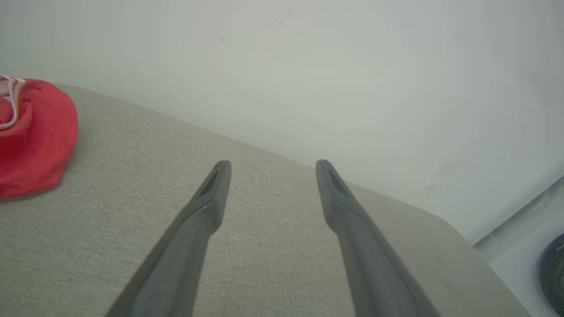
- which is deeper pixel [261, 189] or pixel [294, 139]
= pixel [294, 139]
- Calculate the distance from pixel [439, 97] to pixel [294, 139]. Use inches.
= 17.6
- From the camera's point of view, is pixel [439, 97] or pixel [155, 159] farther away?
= pixel [439, 97]
